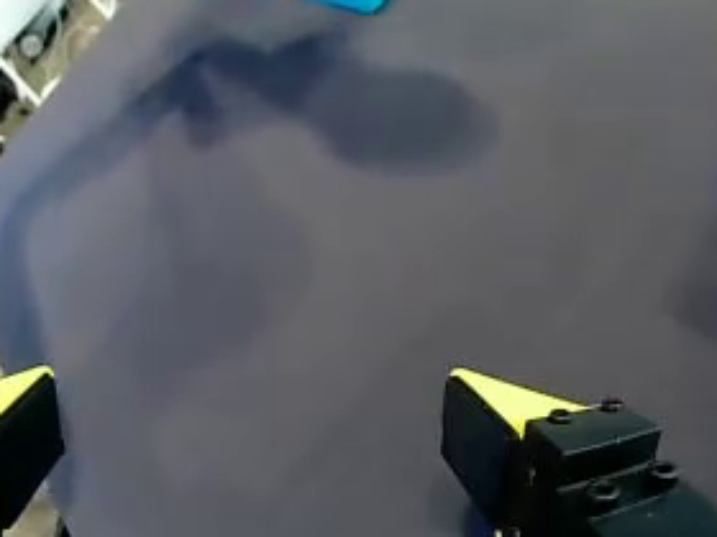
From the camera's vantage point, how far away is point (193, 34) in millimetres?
702

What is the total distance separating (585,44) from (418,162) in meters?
0.193

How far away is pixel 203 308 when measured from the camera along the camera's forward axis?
0.504m

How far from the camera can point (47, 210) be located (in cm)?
69.5

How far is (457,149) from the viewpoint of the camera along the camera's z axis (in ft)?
1.484

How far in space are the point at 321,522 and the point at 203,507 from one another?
112mm

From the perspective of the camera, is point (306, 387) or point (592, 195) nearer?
point (592, 195)

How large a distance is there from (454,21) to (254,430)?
432 millimetres

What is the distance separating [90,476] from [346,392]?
0.294m

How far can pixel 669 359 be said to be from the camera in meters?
0.324

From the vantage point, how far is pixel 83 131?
736mm

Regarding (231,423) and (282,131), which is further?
(282,131)

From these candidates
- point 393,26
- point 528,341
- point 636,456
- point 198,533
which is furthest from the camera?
point 393,26

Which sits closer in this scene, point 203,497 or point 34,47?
point 203,497

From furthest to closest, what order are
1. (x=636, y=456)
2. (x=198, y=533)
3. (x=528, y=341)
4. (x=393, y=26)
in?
(x=393, y=26) > (x=198, y=533) > (x=528, y=341) > (x=636, y=456)

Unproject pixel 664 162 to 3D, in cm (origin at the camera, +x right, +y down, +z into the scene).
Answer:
(24.3, -7.1, 36.8)

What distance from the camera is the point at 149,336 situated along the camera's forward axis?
0.519 metres

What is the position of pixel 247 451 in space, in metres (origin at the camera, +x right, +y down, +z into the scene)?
(-0.087, 0.156, 0.429)

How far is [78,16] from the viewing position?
110.62 inches

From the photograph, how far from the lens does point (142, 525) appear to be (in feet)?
1.428

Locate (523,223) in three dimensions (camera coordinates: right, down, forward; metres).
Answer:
(0.129, -0.031, 0.405)

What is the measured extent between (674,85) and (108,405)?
612 millimetres

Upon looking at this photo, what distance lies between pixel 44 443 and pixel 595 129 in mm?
428
